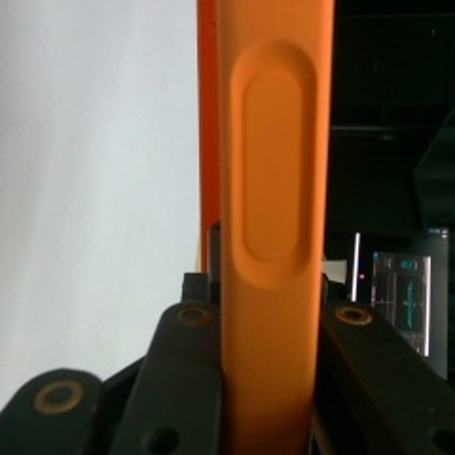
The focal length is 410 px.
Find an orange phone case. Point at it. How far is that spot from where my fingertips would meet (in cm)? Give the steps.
Where the fingertips would meet: at (247, 250), depth ≈ 11.2 cm
Orange phone case: at (275, 33), depth ≈ 4.9 cm
Ahead = object depth - fingertip depth = 4.9 - 11.2 = -6.3 cm
Right of the fingertips ≈ -0.2 cm
Down from the fingertips ≈ -2.9 cm
Distance = √(ahead² + right² + down²) = √((-6.3)² + (-0.2)² + (-2.9)²) = 6.9 cm
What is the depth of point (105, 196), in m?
0.261
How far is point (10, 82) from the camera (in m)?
0.180
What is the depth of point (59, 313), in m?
0.224
